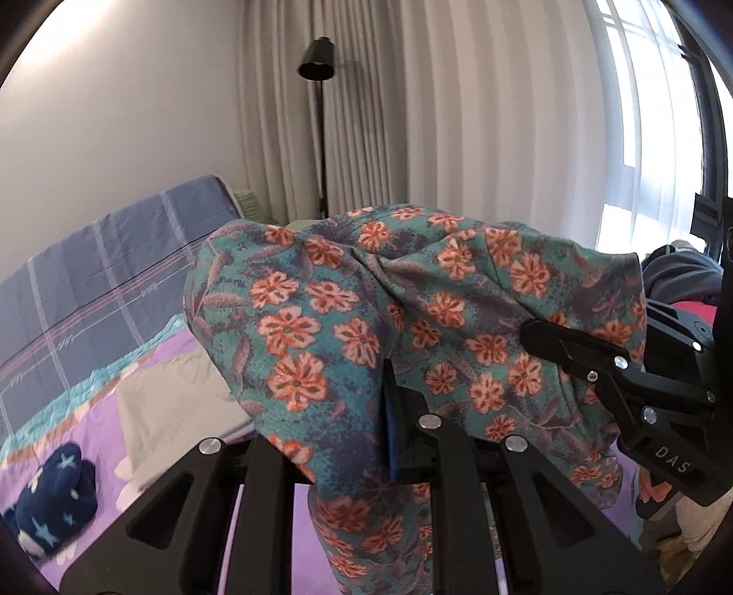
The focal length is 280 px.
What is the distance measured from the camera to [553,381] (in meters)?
0.102

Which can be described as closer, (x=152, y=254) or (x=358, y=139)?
(x=152, y=254)

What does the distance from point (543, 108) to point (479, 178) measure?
1.139 ft

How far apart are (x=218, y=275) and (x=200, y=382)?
41.4 cm

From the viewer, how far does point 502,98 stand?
652mm

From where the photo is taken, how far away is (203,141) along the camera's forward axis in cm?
105.0

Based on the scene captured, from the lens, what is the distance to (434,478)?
0.061 meters

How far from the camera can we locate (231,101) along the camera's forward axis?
3.582 ft

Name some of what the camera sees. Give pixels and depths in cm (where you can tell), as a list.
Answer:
- grey folded cloth [183, 402]: 37.2 cm
- blue plaid cover [91, 283]

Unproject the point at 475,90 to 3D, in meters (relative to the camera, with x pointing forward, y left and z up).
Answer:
(0.691, -0.358, 0.678)

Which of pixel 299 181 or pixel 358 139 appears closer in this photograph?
pixel 358 139

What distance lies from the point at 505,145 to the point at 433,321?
888 millimetres

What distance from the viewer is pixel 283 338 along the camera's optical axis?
89 mm

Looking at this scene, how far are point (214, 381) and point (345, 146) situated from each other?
0.930 m

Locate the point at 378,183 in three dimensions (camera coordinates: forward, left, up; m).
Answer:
(0.978, -0.045, 0.418)

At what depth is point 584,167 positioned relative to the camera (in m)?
0.589

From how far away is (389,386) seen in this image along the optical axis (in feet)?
0.307
